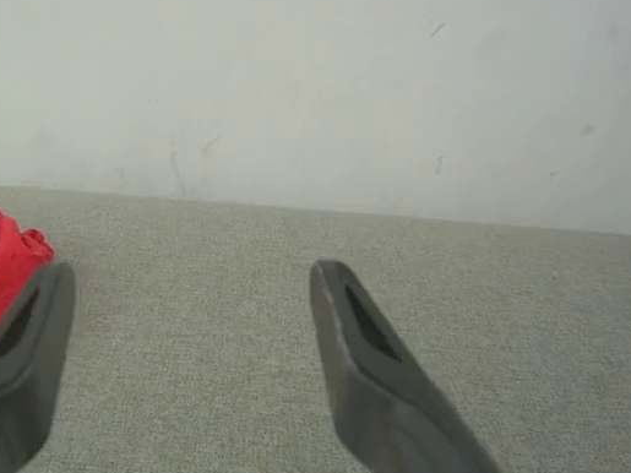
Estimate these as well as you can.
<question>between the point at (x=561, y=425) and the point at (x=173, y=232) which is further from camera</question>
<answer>point at (x=173, y=232)</answer>
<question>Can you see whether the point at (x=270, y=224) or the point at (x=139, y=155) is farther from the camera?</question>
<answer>point at (x=139, y=155)</answer>
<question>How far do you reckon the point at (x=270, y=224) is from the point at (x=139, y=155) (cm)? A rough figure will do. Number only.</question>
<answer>23</answer>
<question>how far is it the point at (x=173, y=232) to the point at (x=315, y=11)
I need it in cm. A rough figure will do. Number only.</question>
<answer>24</answer>
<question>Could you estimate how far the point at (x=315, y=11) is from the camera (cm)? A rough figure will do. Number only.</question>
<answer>53</answer>
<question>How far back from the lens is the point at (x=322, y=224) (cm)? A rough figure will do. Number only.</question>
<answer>46</answer>
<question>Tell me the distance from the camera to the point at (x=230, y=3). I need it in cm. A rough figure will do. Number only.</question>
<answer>52</answer>
